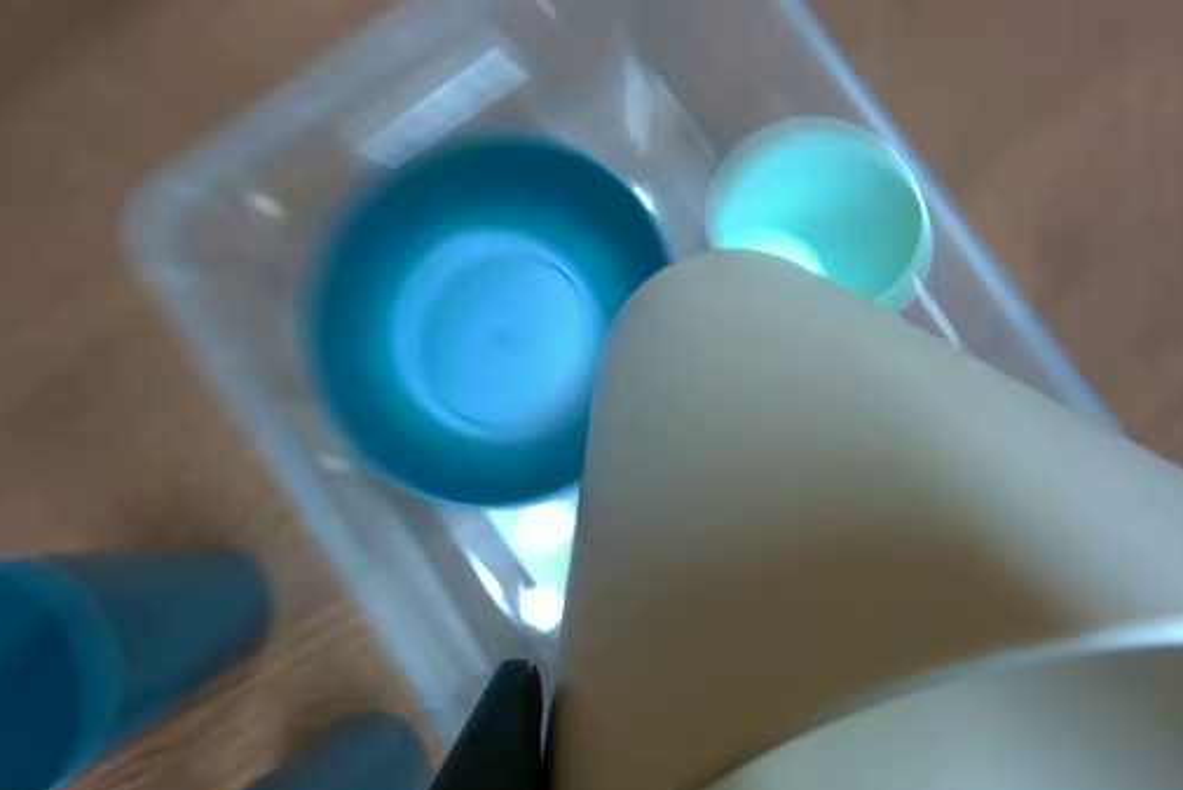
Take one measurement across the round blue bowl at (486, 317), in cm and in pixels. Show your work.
Actual span ~ 16.9 cm
Opposite edges: (401, 484), (540, 138)
Span in pixels = sqrt((540 - 401)**2 + (484 - 138)**2) = 373 px
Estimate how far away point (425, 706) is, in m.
0.425
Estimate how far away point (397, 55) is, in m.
0.450
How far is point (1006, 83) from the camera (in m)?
0.432
